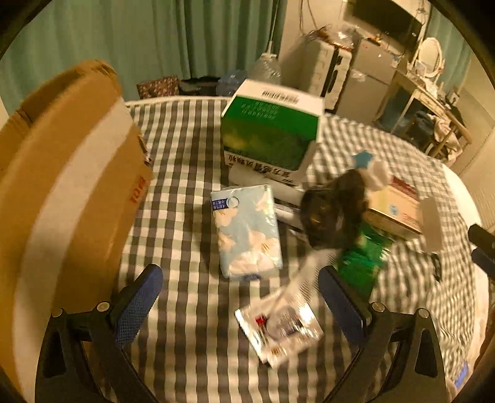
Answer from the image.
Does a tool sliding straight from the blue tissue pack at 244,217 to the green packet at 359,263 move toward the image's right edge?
yes
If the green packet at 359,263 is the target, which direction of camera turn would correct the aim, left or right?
right
